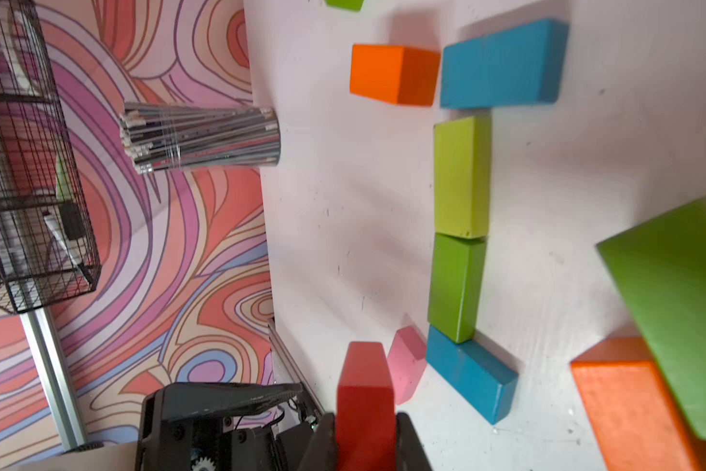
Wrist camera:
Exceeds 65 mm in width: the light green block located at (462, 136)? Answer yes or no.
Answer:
No
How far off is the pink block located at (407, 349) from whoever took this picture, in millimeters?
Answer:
Approx. 248 mm
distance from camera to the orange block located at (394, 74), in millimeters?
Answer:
Approx. 190 mm
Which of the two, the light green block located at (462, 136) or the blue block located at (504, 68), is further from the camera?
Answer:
The light green block
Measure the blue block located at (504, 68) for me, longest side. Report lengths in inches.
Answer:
Approx. 2.4 in
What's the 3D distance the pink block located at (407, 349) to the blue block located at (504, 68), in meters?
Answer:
Approx. 0.183 m
